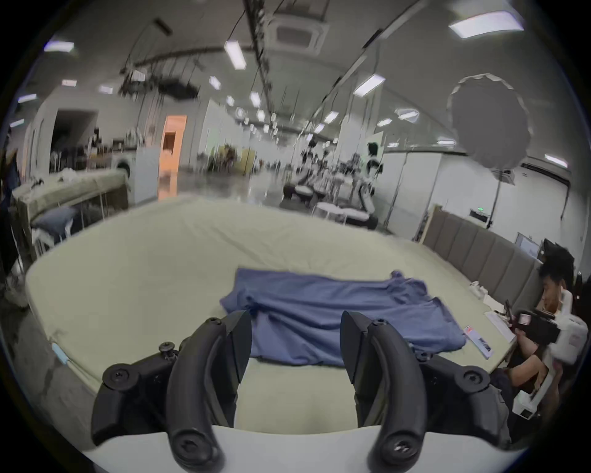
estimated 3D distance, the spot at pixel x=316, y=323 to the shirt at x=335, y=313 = 6.0cm
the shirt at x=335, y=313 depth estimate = 34.6cm
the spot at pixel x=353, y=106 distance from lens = 500.3cm
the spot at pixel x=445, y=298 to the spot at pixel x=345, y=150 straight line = 629.7cm
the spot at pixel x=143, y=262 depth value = 33.0cm
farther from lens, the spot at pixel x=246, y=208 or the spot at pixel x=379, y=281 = the spot at pixel x=246, y=208
